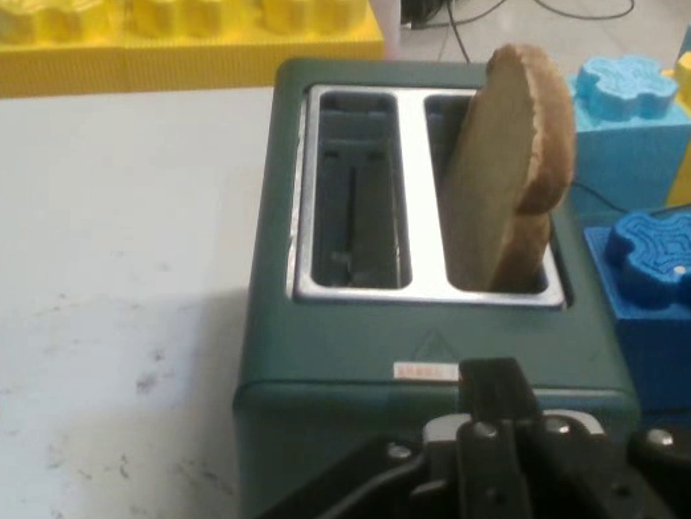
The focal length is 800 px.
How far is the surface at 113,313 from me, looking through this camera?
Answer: In this image, the depth of the surface at 113,313 is roughly 472 millimetres.
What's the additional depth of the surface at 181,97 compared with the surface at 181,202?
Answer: The extra depth of the surface at 181,97 over the surface at 181,202 is 101 millimetres.
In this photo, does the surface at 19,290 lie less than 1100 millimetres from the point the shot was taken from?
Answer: Yes.
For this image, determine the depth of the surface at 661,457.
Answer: The surface at 661,457 sits 135 millimetres from the camera.
